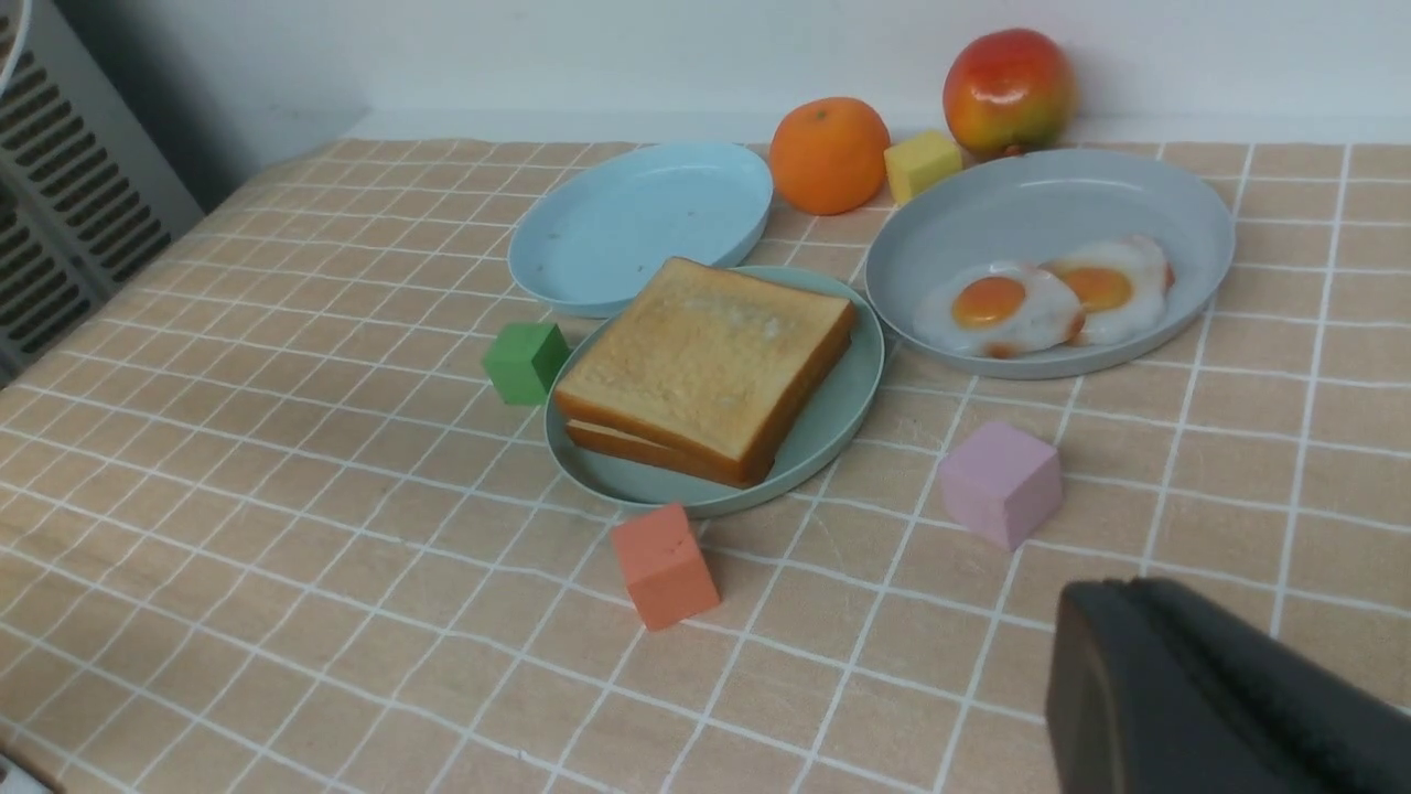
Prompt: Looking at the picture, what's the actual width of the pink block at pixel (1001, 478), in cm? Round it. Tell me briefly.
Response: Edge to edge, the pink block at pixel (1001, 478) spans 5 centimeters.

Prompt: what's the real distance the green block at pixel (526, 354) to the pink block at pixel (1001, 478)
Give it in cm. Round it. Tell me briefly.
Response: Straight-line distance, the green block at pixel (526, 354) to the pink block at pixel (1001, 478): 28 centimeters.

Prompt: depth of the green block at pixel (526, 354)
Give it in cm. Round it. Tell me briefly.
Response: The estimated depth of the green block at pixel (526, 354) from the camera is 56 centimeters.

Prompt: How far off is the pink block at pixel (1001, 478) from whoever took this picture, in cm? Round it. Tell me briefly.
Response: From the lens, the pink block at pixel (1001, 478) is about 40 centimeters away.

